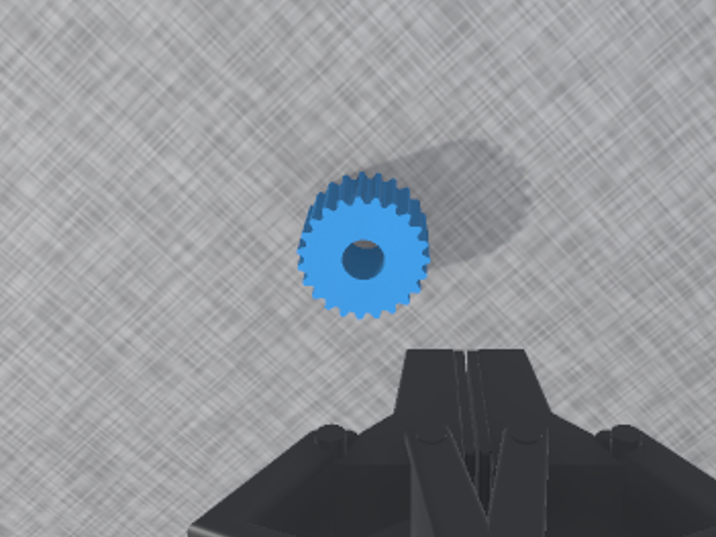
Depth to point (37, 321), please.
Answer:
Approx. 25.1 cm.
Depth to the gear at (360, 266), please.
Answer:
Approx. 22.6 cm.
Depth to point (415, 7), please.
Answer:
Approx. 21.1 cm.
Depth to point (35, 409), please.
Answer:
Approx. 26.3 cm.
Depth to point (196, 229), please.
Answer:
Approx. 23.8 cm.
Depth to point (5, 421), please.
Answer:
Approx. 26.5 cm.
